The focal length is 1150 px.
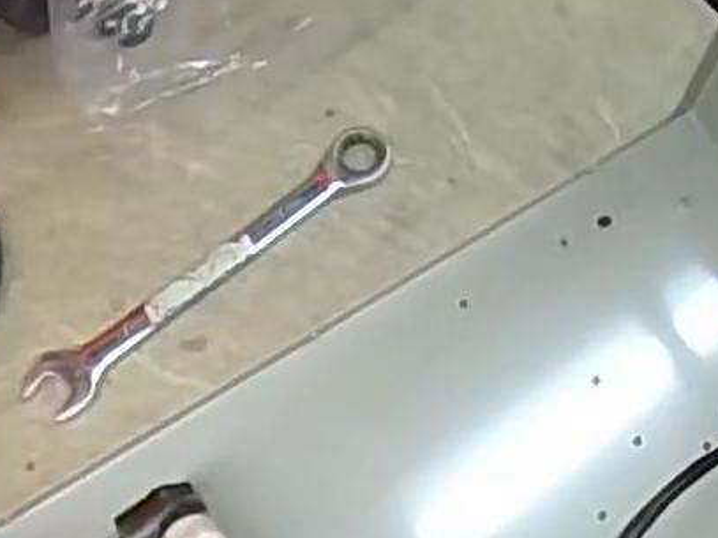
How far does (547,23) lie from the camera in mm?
635

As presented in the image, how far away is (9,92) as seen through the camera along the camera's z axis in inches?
25.03

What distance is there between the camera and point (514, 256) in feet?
1.892

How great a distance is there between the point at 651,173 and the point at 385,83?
152 mm

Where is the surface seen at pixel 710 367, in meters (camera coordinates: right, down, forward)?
(0.172, 0.049, 0.556)

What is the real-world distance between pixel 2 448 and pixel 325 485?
162 millimetres

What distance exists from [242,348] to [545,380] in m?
0.155

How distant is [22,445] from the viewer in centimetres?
58.0

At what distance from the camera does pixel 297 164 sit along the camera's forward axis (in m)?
0.617

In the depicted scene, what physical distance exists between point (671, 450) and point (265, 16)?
12.50 inches

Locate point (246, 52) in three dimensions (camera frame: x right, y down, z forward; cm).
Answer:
(-6.2, -12.0, 63.4)

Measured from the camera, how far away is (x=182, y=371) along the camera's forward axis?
0.588 m

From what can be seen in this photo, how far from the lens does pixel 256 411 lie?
0.560 m

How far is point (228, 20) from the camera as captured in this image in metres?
0.637

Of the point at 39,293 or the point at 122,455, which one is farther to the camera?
the point at 39,293

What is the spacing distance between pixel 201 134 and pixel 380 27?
11.5 cm

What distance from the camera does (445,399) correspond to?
56.5cm

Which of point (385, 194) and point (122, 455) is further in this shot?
point (385, 194)

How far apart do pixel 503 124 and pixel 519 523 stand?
211 millimetres

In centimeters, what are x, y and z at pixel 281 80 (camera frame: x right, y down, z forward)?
(-4.2, -10.3, 62.7)
